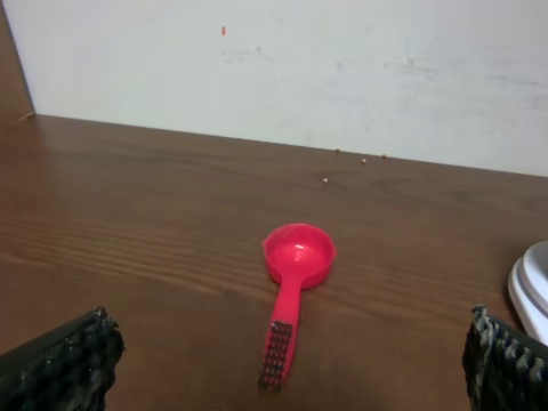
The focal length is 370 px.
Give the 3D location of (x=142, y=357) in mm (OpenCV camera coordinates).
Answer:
(-94, 109, 270)

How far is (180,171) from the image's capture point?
516 mm

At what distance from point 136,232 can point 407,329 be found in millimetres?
280

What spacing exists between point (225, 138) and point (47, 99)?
1.040 feet

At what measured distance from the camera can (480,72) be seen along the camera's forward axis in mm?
506

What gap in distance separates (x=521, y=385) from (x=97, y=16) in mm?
667

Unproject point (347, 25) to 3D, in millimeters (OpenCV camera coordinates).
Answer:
(103, -250, 508)

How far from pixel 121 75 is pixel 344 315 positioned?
0.52 metres

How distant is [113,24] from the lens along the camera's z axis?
0.57 metres

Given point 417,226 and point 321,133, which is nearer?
point 417,226

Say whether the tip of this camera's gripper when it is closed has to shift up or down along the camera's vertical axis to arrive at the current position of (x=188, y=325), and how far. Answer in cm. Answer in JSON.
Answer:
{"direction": "down", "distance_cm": 6.1}

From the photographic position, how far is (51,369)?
0.08 metres

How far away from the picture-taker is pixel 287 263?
0.34 meters

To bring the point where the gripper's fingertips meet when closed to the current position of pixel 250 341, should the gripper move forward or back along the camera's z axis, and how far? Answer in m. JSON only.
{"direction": "forward", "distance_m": 0.190}

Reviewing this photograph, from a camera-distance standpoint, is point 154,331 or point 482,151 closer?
point 154,331

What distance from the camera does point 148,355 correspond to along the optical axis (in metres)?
0.27

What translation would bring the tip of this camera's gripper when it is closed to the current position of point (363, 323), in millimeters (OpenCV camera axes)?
(70, 64, 207)

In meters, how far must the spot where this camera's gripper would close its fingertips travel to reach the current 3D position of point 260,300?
0.23

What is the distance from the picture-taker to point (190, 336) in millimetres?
287

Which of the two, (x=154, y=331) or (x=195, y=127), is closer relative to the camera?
(x=154, y=331)

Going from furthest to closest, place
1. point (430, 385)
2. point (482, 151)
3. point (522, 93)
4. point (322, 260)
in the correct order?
point (482, 151), point (522, 93), point (322, 260), point (430, 385)

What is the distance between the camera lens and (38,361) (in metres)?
0.07

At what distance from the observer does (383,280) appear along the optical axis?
34.7 cm

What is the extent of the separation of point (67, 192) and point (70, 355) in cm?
43.0

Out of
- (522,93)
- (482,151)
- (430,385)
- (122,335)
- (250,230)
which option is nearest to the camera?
(430,385)

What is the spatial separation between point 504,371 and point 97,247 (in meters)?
0.37

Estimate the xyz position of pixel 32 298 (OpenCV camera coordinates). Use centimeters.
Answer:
(-19.7, 7.6, 31.3)
